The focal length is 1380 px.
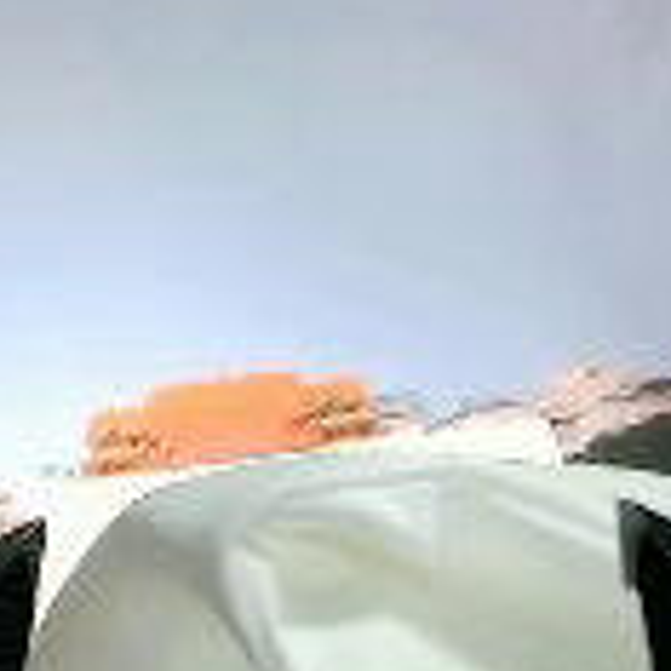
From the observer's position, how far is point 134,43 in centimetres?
64.9

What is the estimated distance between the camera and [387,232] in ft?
2.05

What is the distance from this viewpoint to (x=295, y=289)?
0.61 meters

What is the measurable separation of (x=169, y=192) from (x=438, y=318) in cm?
13.3

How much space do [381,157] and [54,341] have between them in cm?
17.3

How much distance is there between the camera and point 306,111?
644 mm

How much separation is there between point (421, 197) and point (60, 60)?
0.18 m

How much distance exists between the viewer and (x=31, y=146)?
621 millimetres

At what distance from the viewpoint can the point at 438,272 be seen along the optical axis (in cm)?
61.9

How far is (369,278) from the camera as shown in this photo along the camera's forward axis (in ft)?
2.02

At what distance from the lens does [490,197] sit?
2.085 ft

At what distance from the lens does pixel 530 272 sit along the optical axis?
0.62 meters

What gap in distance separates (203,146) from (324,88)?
0.213ft

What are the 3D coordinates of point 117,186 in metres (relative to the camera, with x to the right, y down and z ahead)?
(-0.098, -0.067, 0.618)

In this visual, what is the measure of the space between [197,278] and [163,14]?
14.0 centimetres

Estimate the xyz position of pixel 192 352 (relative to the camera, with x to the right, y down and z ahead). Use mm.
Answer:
(-62, 7, 591)

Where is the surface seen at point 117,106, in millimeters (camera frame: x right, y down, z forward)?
(-100, -106, 634)

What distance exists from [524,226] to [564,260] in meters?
0.02
